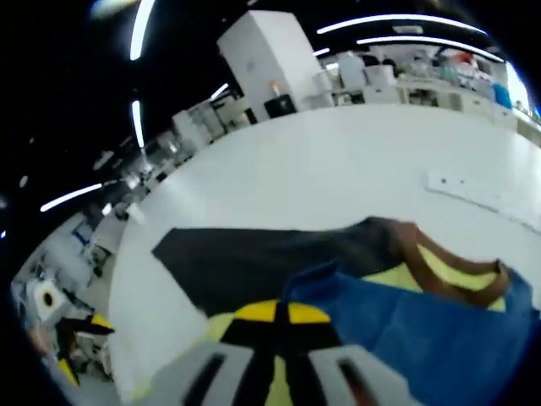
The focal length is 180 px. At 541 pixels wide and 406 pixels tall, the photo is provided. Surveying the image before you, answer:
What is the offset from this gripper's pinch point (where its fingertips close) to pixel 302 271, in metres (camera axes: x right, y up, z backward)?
(0.012, 0.003, -0.038)

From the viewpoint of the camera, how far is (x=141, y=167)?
3.872 meters

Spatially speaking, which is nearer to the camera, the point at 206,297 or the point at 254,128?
the point at 206,297

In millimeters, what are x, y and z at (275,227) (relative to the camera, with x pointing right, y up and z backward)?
(-5, -12, -241)

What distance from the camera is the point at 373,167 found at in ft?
0.840

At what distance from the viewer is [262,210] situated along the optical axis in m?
0.284

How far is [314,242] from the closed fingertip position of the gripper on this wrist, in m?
0.068

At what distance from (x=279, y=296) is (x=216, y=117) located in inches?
242.56

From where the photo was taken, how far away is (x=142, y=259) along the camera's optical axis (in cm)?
34.3

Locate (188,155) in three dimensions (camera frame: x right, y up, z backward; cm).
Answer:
(-279.0, 195.0, -470.3)

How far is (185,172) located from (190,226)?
74.1 cm

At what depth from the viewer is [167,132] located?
162.60 inches

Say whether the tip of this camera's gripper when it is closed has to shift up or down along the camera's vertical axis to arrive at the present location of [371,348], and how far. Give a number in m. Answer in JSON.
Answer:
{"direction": "down", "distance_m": 0.031}

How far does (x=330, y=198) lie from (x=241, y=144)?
70.5 centimetres

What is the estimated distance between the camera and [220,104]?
15.194 ft

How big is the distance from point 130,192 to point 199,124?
9.670 feet

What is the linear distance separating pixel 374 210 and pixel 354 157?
154mm

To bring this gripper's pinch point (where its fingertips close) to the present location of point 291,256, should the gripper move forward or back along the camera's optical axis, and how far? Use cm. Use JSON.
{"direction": "forward", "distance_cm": 5.8}

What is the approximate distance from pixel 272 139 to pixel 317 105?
2253 mm

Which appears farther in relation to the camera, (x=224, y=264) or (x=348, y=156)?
(x=348, y=156)

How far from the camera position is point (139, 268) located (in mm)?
316

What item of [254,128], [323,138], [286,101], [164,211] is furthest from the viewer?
[286,101]

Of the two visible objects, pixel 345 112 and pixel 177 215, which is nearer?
pixel 177 215

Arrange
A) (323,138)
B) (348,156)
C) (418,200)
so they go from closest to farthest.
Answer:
(418,200)
(348,156)
(323,138)

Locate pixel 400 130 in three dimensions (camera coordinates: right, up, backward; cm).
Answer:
(30.4, 21.9, -32.4)

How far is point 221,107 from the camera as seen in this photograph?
469.9 centimetres

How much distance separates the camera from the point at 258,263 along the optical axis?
0.199 meters
